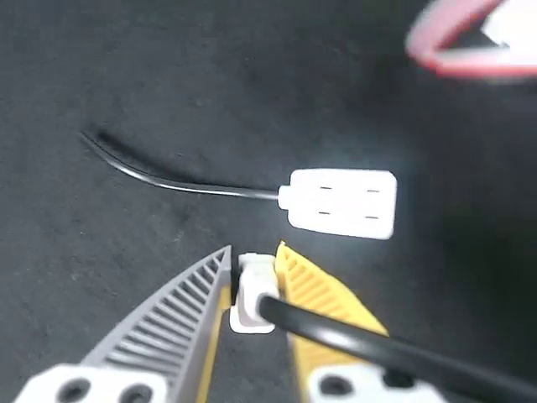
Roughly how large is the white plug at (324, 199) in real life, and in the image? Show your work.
Physical size ≈ 5.7 cm
Opposite edges: (279, 195), (394, 206)
Apparent size = √((394 − 279)² + (206 − 195)²) = 116 px
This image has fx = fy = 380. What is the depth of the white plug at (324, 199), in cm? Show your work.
Distance = focal length × physical size ÷ apparent size = 380 × 5.7 ÷ 116 = 18.7 cm
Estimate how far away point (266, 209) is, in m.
0.204
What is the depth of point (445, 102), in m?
0.186
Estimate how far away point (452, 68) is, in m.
0.184
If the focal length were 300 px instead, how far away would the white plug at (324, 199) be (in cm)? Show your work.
Distance = focal length × physical size ÷ apparent size = 300 × 5.7 ÷ 116 = 14.7 cm
